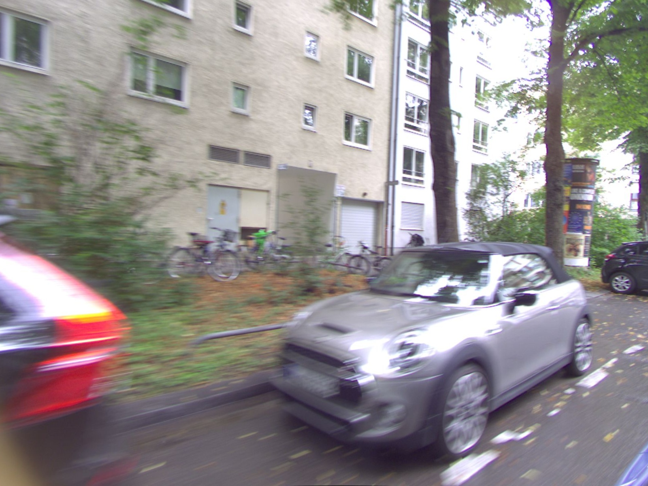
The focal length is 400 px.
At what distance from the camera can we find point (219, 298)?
670 centimetres

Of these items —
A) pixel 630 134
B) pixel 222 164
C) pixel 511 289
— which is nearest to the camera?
pixel 511 289

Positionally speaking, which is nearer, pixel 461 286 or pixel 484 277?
pixel 461 286

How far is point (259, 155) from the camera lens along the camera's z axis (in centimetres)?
1496

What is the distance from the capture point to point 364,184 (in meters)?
18.3

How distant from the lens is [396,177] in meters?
19.6

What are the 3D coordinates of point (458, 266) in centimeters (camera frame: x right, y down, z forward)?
(160, 27, 470)

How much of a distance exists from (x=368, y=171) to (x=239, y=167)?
6.51 metres

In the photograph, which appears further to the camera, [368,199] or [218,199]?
[368,199]

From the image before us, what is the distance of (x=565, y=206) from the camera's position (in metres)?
14.2

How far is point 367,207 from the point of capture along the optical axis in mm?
19222

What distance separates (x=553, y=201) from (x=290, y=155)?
9389 millimetres

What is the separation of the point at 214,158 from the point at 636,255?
1302 centimetres

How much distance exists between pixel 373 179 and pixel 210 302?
43.4 ft

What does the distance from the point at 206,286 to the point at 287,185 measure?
42.2 ft

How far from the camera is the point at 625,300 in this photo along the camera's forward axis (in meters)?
9.31

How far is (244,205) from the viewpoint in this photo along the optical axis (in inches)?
579

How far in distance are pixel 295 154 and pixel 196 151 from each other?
3961 millimetres

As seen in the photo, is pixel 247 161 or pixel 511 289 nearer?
pixel 511 289

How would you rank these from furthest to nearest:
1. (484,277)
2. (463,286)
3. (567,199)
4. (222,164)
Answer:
(222,164) > (567,199) > (484,277) > (463,286)

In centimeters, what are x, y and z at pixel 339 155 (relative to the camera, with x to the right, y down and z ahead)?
(66, -365, 1732)

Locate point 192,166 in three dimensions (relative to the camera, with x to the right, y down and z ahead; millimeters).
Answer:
(-4302, -2437, 13407)

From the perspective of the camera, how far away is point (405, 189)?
20.2 metres
